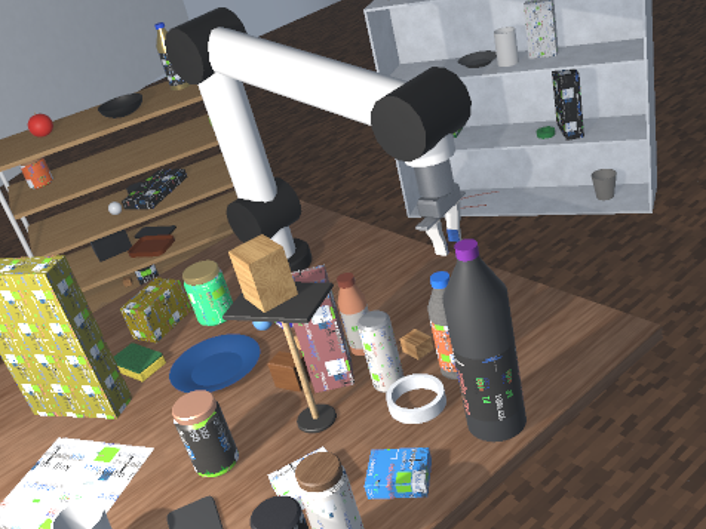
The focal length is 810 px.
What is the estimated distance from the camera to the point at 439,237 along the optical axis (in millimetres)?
1336

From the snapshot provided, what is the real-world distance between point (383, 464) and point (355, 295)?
32.9 cm

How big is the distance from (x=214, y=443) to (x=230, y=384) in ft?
0.695

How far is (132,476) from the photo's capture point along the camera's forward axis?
50.96 inches

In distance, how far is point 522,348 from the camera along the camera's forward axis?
135.2 cm

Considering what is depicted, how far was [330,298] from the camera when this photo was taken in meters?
1.286

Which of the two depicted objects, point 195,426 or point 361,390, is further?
point 361,390

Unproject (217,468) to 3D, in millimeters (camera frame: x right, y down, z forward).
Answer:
(-209, 315, 1236)

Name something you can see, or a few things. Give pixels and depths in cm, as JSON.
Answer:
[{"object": "can", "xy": [380, 348], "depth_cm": 128.3}, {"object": "box", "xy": [46, 335], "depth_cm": 136.6}, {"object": "jar", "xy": [205, 433], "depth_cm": 120.1}]

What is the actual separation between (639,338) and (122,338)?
3.305 feet

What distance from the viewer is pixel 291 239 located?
174.0 centimetres

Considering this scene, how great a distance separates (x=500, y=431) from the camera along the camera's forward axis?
1171 mm

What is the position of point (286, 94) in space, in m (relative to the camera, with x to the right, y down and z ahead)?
(-0.113, -0.292, 1.403)

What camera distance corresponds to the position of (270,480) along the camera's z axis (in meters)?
1.185

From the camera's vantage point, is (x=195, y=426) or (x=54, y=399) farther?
(x=54, y=399)

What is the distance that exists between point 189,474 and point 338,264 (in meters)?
0.616

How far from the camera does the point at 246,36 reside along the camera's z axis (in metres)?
1.462
